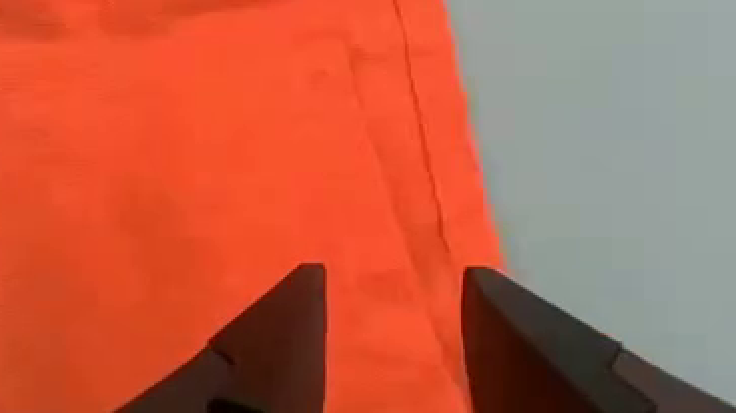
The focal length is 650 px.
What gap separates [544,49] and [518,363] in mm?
169

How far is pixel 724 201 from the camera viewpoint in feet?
0.76

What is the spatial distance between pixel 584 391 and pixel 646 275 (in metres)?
0.17

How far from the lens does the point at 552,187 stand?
0.22 m

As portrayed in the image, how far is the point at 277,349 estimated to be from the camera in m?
0.07

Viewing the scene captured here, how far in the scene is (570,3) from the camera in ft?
0.76

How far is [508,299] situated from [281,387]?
3.6 centimetres

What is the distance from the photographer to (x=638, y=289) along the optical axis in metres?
0.22

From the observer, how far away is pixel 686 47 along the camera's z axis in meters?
0.24

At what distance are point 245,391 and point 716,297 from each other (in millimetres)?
205

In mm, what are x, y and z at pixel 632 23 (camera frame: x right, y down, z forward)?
(94, -66, 236)

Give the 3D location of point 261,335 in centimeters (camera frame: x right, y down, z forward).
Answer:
(-1.3, 1.5, 7.8)

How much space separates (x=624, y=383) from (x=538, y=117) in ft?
0.53

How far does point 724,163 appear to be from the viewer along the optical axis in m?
0.23

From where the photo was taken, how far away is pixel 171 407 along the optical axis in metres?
0.06

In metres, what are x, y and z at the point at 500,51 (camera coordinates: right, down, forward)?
(0.044, -0.052, 0.221)

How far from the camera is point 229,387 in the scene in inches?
2.56
